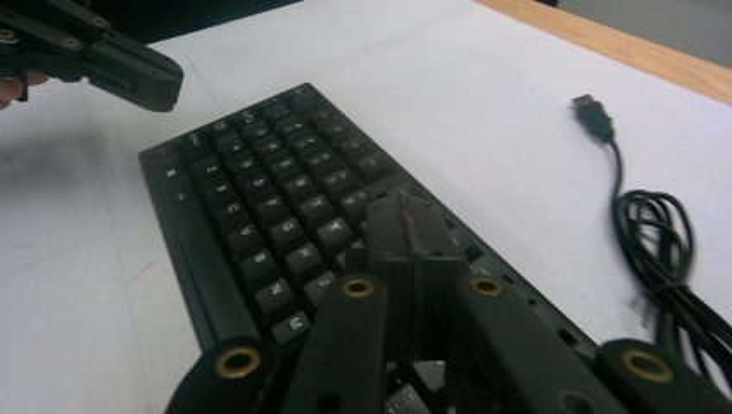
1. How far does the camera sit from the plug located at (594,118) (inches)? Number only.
10
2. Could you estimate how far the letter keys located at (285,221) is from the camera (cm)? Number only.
19
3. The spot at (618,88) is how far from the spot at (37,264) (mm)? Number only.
396
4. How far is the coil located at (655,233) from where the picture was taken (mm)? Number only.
190
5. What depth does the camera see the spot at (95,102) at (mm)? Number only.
311
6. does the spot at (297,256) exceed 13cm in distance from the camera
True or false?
true
